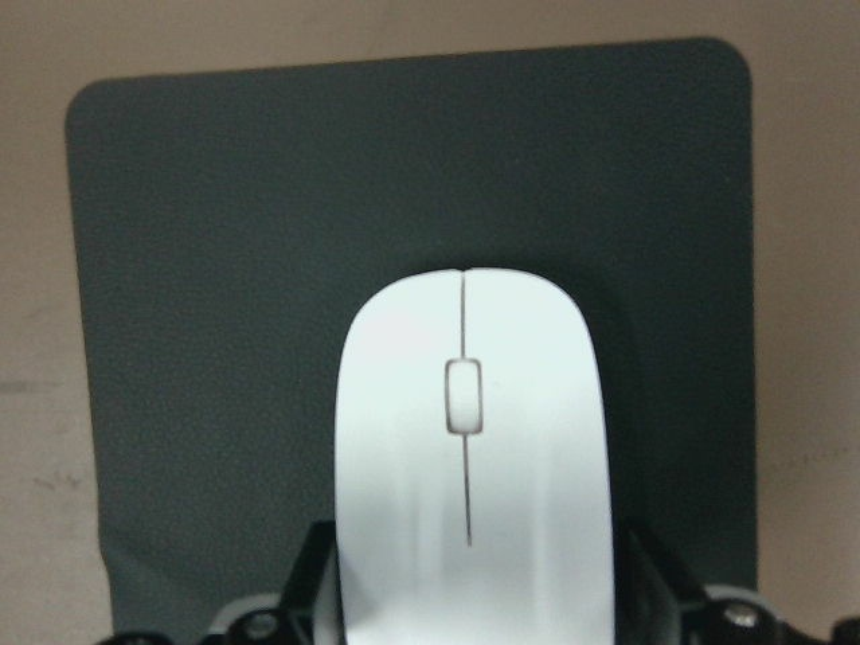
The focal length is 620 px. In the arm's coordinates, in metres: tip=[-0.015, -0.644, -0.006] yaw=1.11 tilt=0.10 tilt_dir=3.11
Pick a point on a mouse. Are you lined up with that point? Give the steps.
Mouse: at (473, 511)
Going straight down, the gripper lands at: (479, 549)
Error right in the picture ≈ -0.001 m
Error up in the picture ≈ 0.021 m
Picture right, in the arm's axes = (cos(yaw), sin(yaw)) = (cos(1.11), sin(1.11)) = (0.445, 0.896)
Picture up, in the arm's axes = (-sin(yaw), cos(yaw)) = (-0.896, 0.445)
Move = error right * picture right + error up * picture up = -0.001 * (0.445, 0.896) + 0.021 * (-0.896, 0.445) = (-0.019, 0.008) m
New position = tip + move = (-0.015, -0.644) + (-0.019, 0.008) = (-0.034, -0.636) m
Distance to move = sqrt((-0.019)^2 + 0.008^2) = 0.021 m
Lined up (within 0.02 m)? 0.021 >= 0.02, so no
